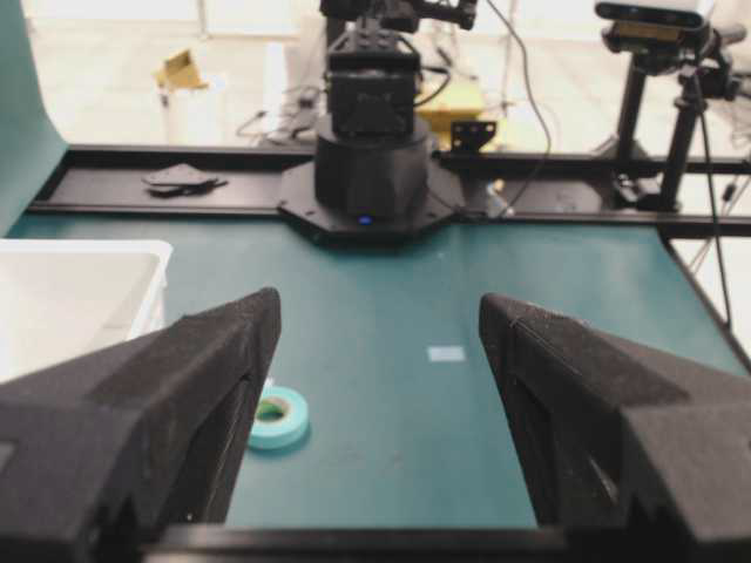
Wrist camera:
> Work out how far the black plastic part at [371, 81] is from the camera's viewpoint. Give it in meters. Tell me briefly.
Approximately 0.742 metres.
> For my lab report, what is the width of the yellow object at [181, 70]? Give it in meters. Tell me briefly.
Around 0.143 metres across.
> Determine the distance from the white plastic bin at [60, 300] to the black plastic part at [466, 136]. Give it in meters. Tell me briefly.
Somewhere around 0.607 metres.
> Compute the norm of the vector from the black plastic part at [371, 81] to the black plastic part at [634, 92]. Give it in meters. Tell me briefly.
Around 0.354 metres.
